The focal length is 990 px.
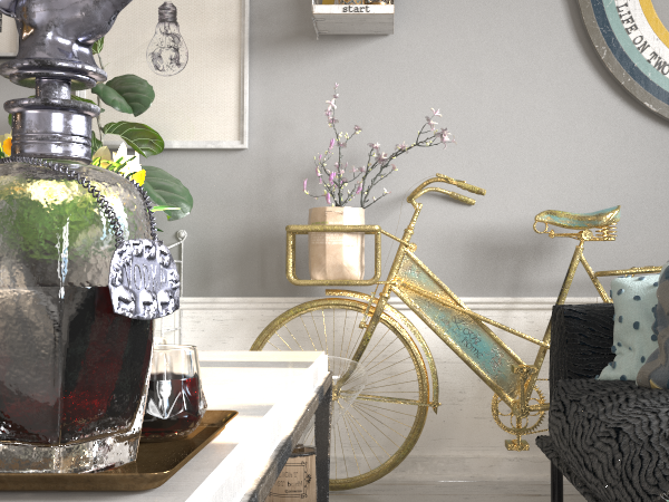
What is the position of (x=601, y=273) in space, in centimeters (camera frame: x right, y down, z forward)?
(83, 7, 302)

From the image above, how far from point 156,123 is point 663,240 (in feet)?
5.72

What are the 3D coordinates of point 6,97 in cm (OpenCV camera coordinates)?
(-111, -52, 339)

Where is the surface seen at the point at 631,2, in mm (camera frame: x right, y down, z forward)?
(997, -833, 3237)

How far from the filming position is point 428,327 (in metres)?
3.28

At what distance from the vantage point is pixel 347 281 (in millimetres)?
3047

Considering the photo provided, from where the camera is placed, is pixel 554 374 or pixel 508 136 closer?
pixel 554 374

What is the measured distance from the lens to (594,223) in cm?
298

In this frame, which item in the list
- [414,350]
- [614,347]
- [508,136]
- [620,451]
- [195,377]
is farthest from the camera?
[508,136]

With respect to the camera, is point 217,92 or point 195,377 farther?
point 217,92

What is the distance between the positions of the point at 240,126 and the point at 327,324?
72 centimetres

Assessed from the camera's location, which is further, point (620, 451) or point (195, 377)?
point (620, 451)

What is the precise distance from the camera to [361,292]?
122 inches

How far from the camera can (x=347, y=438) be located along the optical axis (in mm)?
3284

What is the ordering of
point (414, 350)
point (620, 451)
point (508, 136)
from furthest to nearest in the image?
point (508, 136), point (414, 350), point (620, 451)

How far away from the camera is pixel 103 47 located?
11.0 feet

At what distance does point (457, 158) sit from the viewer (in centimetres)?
329

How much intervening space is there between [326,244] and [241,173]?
47cm

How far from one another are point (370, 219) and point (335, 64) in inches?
21.3

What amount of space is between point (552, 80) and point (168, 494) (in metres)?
2.84

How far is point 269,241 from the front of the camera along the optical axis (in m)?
3.32

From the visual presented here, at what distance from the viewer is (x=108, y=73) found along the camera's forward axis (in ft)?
11.0

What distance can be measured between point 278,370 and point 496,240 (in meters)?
1.82
